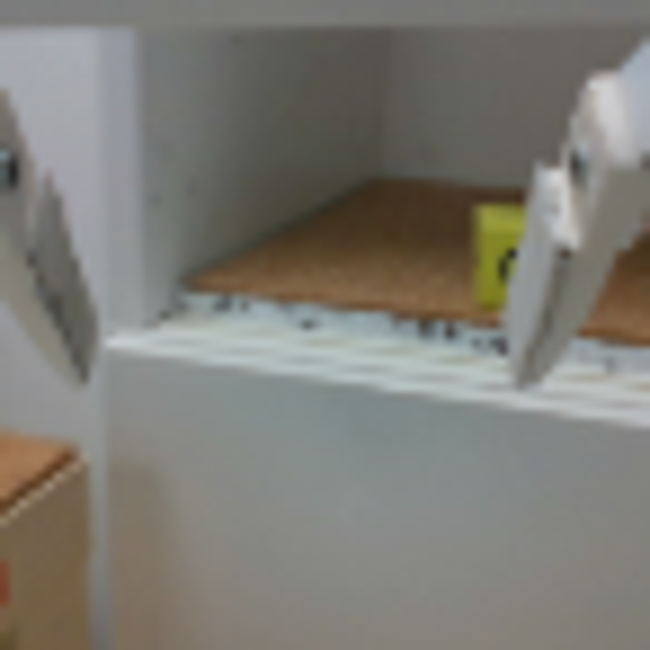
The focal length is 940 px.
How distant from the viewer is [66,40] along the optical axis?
0.649m

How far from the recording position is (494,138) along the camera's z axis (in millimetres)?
639

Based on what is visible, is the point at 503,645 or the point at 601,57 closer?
the point at 503,645

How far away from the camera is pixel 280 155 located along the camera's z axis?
48.9 cm

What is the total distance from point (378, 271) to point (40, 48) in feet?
1.196

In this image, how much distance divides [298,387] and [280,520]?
0.057m

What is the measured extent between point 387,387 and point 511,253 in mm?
78

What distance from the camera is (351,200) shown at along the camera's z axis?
57.9cm

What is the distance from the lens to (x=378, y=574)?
0.353 metres

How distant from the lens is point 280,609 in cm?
37.3

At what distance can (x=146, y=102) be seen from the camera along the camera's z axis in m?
0.365

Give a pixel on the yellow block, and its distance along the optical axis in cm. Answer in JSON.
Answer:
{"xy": [503, 253], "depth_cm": 35.8}

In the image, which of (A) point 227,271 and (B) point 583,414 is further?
(A) point 227,271

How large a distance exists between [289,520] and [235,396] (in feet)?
0.174

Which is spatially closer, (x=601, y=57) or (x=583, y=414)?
(x=583, y=414)

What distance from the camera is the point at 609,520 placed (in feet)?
1.038

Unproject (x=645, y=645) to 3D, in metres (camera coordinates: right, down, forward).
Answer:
(0.110, 0.110, 0.324)

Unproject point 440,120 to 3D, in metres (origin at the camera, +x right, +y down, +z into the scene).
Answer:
(0.080, -0.141, 0.647)
